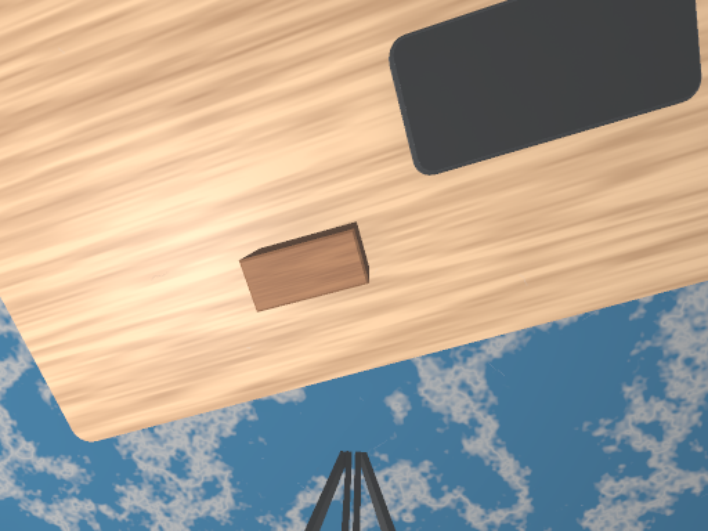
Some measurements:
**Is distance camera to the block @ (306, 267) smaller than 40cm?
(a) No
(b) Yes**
(b) Yes

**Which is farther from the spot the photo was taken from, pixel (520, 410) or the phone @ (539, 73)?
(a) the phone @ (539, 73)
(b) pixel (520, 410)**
(b) pixel (520, 410)

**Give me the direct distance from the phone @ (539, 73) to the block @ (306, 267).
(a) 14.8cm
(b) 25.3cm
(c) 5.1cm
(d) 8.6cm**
(a) 14.8cm

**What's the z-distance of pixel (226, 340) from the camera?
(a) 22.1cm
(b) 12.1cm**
(a) 22.1cm

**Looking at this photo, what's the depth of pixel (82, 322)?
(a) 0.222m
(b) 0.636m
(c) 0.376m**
(a) 0.222m

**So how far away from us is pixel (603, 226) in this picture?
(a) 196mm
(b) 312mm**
(a) 196mm

